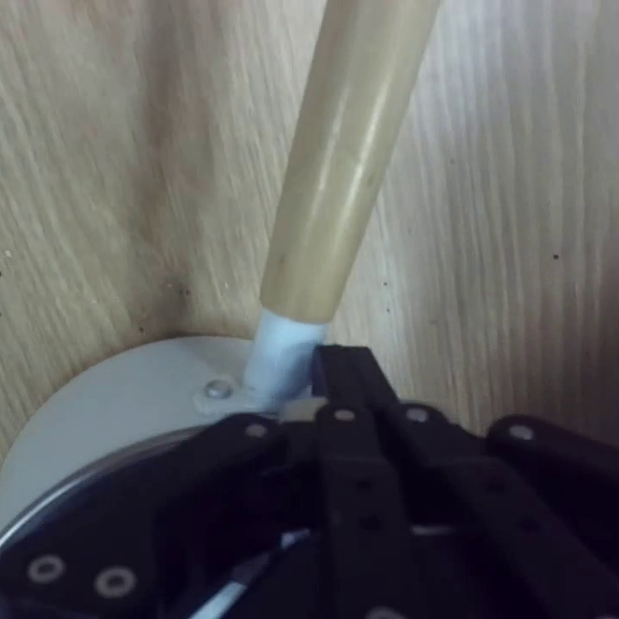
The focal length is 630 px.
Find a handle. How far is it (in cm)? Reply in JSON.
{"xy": [374, 33], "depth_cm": 13.1}
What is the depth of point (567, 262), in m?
0.27
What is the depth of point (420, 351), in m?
0.27
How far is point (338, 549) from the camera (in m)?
0.08
